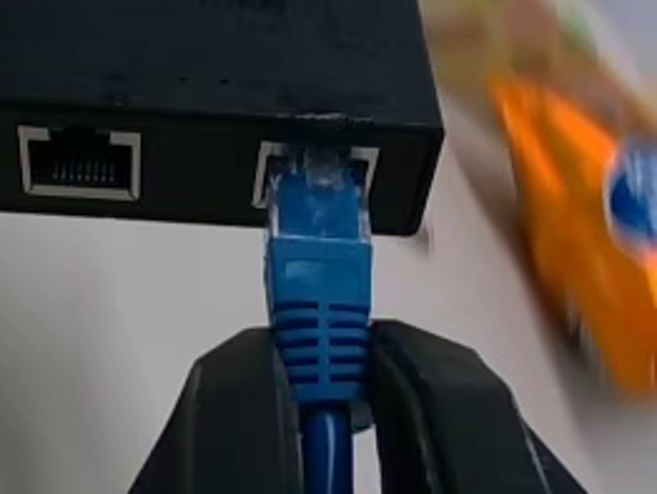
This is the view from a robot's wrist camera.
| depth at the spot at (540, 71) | 16.8 in |
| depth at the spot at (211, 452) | 2.8 in |
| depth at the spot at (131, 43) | 4.5 in |
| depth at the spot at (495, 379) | 3.3 in |
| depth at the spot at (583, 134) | 14.9 in |
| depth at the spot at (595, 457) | 15.8 in |
